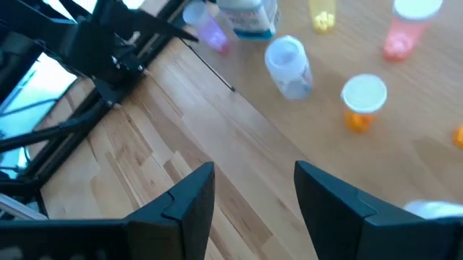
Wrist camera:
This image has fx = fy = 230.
- Would the pink bottle at (x=405, y=29) remain out ahead of the end effector after it moves 5.9 inches forward?
- no
- To center the pink bottle at (x=405, y=29) on the gripper's axis, what sideways and vertical motion is required? Tell me briefly.
- 4.5 inches right and 2.6 inches up to line up with the pink bottle at (x=405, y=29).
- What is the distance that the fingertips are from the orange bottle at (x=362, y=101)? Tell me briefly.
- About 3.7 inches.
